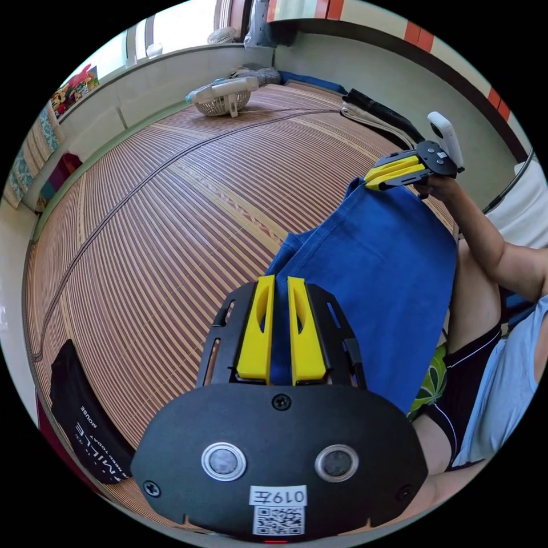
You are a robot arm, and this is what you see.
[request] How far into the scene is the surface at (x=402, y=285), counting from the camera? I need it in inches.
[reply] ~11.0 inches.
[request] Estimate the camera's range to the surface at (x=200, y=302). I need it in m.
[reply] ~0.240 meters.
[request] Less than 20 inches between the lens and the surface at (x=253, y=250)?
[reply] Yes.
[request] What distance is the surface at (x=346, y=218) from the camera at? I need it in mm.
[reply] ~305 millimeters.
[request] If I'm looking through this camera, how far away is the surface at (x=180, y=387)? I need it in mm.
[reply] ~197 millimeters.
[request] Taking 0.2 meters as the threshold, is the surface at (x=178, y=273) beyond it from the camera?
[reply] Yes.
